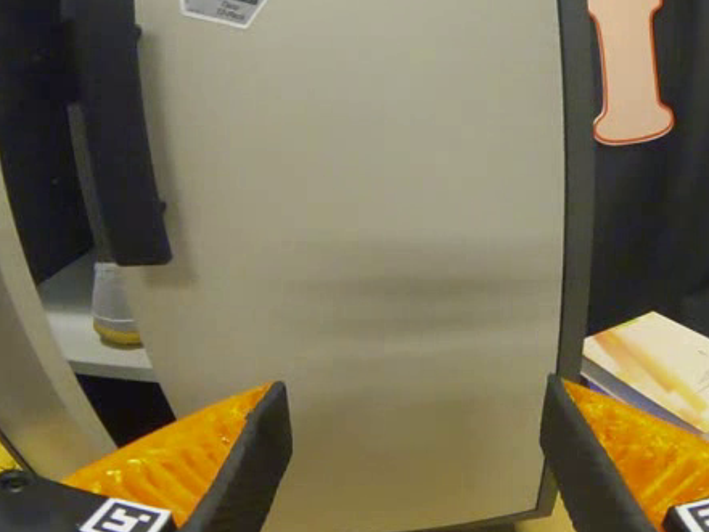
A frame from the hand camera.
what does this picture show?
A gripper with orange, black-tipped fingers in front of a silver-grey appliance-like door that appears slightly open on the left.

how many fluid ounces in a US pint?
There are 16 US fluid ounces in a US pint.

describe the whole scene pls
A large silver-grey door with a dark handle fills most of the view, with a gap on its left showing a pale shelf and a small whitish object with a yellowish base. To the right there's a dark backdrop with a peach-coloured shape outlined in red, and what looks like a book with a pale orange cover below it. Two orange gripper fingers with black tips reach in from the bottom corners.

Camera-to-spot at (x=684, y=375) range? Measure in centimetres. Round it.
55cm

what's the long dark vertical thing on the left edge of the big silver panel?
It looks like the door's handle.

